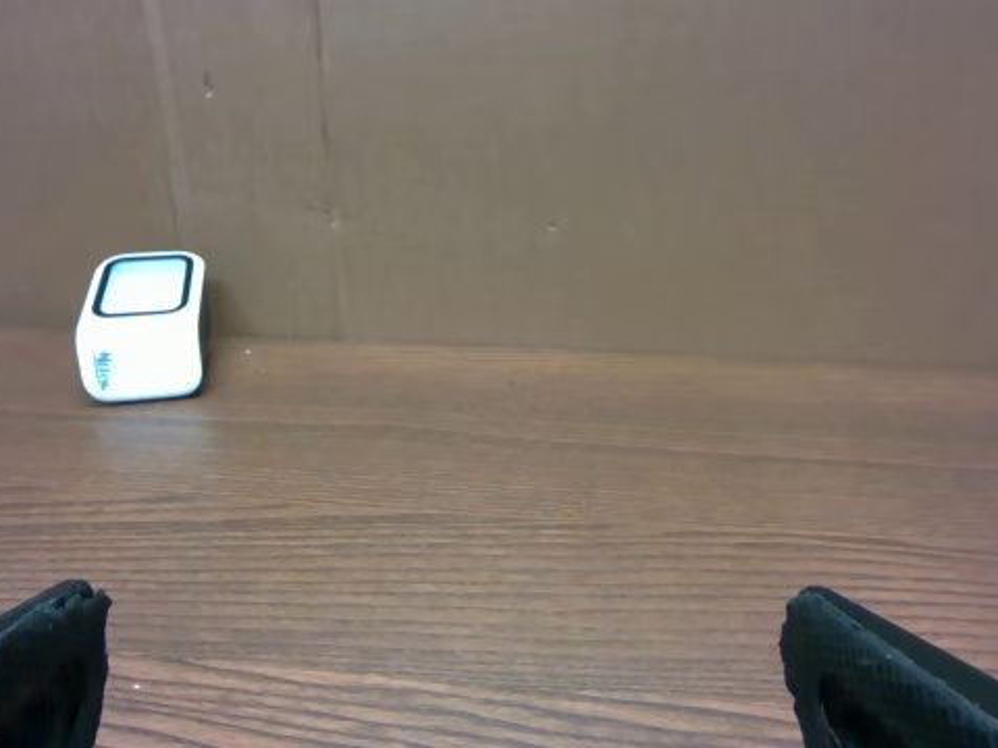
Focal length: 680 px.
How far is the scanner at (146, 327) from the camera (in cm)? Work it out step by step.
Real size ≈ 9.5 cm
Edges: (75, 327), (204, 327)
Size in pixels = 204 − 75 = 129 px
Depth = focal length × real size ÷ size in pixels = 680 × 9.5 ÷ 129 = 50.1 cm
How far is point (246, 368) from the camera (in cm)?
58.8
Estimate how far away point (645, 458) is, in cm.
46.5
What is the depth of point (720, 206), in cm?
56.2
